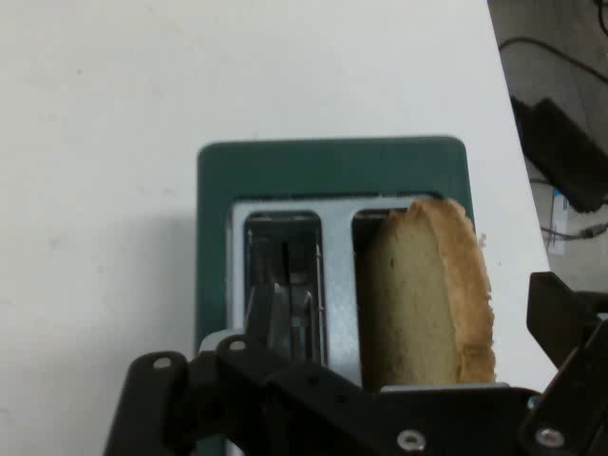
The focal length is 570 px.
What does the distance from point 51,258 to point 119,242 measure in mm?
50

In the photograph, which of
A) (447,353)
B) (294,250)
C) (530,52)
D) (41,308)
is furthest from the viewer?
(530,52)

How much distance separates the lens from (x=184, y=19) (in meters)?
0.515

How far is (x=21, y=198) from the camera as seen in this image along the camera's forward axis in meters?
0.453

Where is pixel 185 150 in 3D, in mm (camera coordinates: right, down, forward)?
(-97, -63, 469)

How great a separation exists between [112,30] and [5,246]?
0.682 feet

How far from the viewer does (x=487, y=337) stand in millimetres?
198

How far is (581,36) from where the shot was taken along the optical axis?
1323mm

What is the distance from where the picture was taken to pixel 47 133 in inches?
18.61

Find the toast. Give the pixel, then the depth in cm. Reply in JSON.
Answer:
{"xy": [428, 294], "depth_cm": 22.1}

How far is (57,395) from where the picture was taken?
15.90 inches

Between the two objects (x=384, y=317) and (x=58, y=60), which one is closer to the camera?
(x=384, y=317)

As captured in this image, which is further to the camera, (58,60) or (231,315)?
(58,60)

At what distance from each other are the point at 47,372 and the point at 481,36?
445mm

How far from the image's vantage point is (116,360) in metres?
0.412

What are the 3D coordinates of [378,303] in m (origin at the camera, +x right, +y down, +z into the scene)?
(0.036, 0.037, 0.279)

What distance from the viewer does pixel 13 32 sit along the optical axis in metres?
0.507

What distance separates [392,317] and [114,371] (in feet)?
0.781
